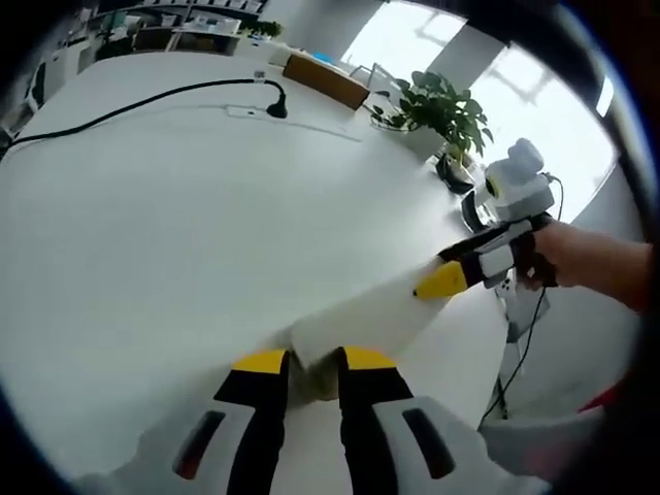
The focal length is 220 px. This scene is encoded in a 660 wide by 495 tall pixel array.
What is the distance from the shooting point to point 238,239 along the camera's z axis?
165 mm

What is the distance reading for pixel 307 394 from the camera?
0.408ft

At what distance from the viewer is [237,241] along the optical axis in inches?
6.46

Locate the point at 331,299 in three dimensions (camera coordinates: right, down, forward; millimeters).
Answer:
(8, 42, 178)

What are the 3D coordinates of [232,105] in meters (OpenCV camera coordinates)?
(-0.149, -0.240, 0.284)

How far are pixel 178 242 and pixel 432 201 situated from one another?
51.9 cm

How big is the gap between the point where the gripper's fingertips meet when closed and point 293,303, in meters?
0.041

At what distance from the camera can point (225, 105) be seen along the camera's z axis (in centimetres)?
27.5

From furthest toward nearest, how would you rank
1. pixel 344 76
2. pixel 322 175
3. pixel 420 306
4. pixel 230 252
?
1. pixel 344 76
2. pixel 322 175
3. pixel 420 306
4. pixel 230 252

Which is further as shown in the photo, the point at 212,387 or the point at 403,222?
the point at 403,222

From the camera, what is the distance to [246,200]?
0.628ft

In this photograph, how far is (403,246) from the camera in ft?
0.926

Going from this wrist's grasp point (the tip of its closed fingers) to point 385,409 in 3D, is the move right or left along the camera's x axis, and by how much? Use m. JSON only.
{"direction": "right", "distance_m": 0.024}

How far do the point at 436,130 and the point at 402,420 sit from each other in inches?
33.99

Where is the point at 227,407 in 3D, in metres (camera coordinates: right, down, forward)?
(-0.032, 0.054, 0.054)

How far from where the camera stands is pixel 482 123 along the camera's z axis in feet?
1.827

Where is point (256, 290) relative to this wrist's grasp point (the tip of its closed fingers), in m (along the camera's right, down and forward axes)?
(-0.045, -0.021, 0.026)

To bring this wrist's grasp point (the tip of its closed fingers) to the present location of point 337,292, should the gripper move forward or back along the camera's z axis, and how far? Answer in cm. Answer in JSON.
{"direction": "forward", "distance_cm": 6.1}

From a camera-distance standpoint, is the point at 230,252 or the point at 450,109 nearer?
the point at 230,252

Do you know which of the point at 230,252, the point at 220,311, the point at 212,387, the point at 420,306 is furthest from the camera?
the point at 420,306

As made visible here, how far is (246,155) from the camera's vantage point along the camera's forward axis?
0.748 feet

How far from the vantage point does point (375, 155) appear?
1.459 feet

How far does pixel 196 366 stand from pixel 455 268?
21.5 cm

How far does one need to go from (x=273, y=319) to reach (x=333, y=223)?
0.415ft

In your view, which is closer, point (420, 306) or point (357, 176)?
point (420, 306)

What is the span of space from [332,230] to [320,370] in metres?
0.148

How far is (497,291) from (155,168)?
70.3 centimetres
